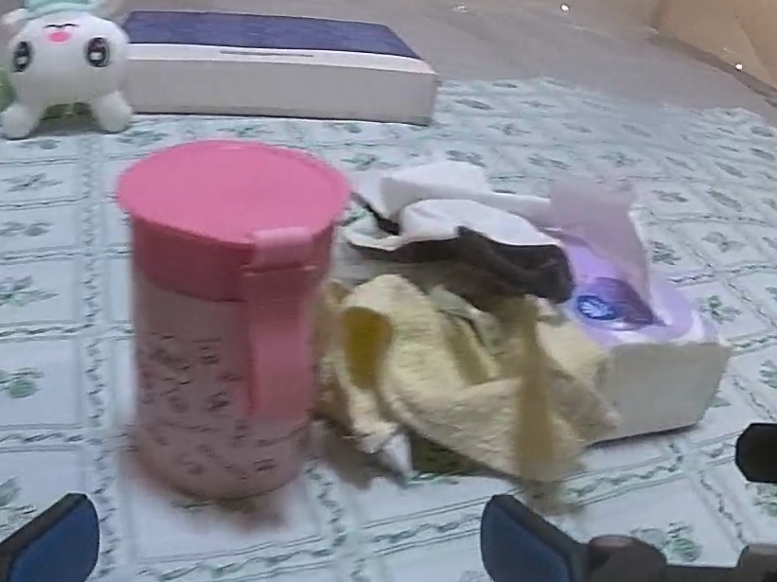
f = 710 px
<question>Is the white plush toy the wrong answer to 'which is more to the left in this image, the white plush toy or the pink cup?'</question>
<answer>no</answer>
<question>If a tool sweeps the pink cup leftward in the camera image, does the pink cup get closer to the white plush toy?</question>
<answer>yes</answer>
<question>If the camera were focused on the white plush toy, would switching to the pink cup mean focusing nearer?</question>
<answer>yes</answer>
<question>Moving the pink cup and the white plush toy only sideways so that one eclipses the other as seen from the camera, which gets eclipsed, the white plush toy or the pink cup?</question>
<answer>the white plush toy</answer>
